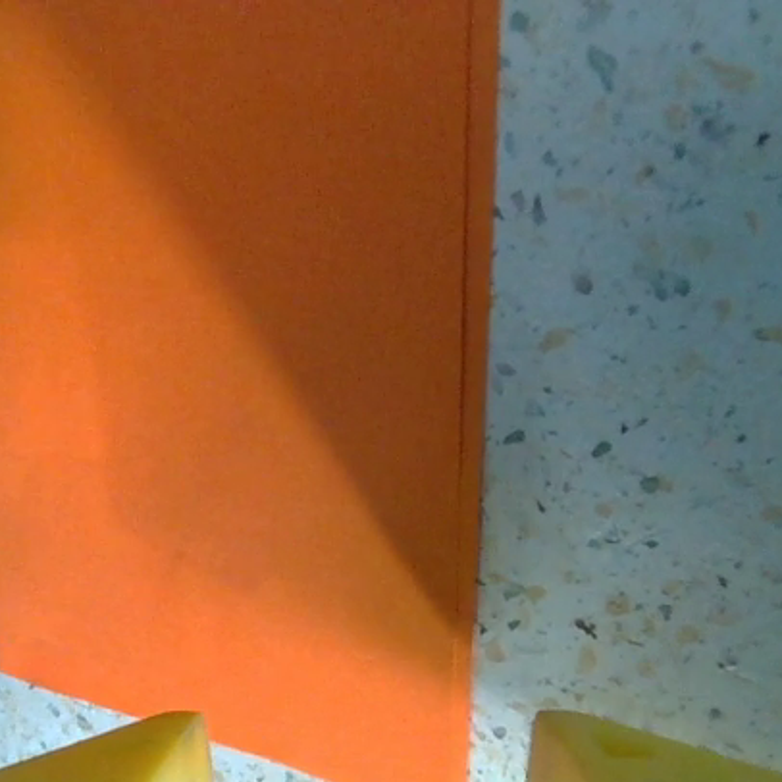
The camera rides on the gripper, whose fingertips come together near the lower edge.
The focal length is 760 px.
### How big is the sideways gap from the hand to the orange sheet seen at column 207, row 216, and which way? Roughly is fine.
0.02m to the left

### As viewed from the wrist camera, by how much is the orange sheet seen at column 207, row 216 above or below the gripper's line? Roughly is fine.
0.06m up

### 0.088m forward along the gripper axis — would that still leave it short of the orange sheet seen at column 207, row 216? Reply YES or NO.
NO

